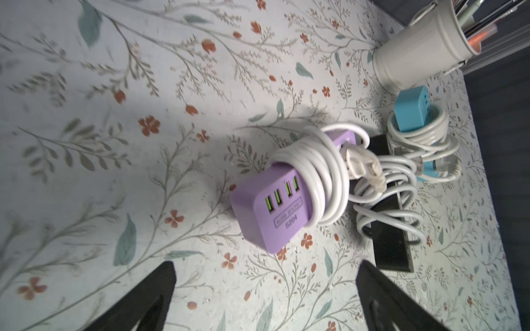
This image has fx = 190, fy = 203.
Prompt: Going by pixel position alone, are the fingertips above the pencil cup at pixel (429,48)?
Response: nope

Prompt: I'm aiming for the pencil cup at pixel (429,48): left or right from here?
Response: right

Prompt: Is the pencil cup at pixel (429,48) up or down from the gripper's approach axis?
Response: up

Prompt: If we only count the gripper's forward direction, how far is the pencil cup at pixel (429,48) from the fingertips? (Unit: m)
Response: 0.262

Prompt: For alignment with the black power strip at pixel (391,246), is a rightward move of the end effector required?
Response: yep

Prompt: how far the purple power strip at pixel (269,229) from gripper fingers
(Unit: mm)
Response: 43

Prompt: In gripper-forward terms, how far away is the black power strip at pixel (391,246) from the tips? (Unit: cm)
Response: 7.9

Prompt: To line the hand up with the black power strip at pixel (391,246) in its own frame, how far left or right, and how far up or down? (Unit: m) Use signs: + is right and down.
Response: 0.136, 0.075

